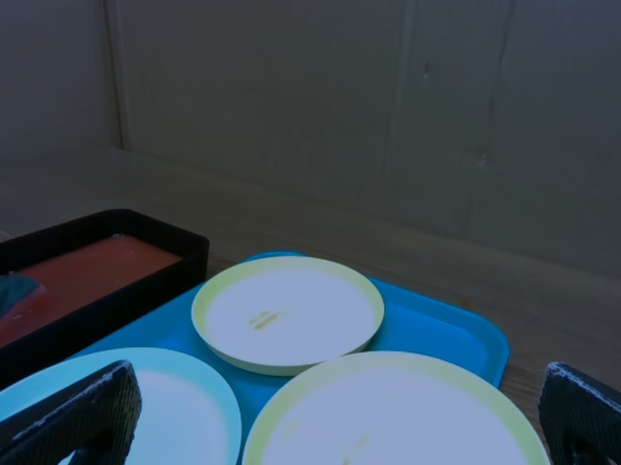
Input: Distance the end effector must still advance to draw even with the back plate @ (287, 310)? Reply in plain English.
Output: 28.1 cm or so.
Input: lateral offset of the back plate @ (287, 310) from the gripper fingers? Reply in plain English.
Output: Around 5.2 cm left.
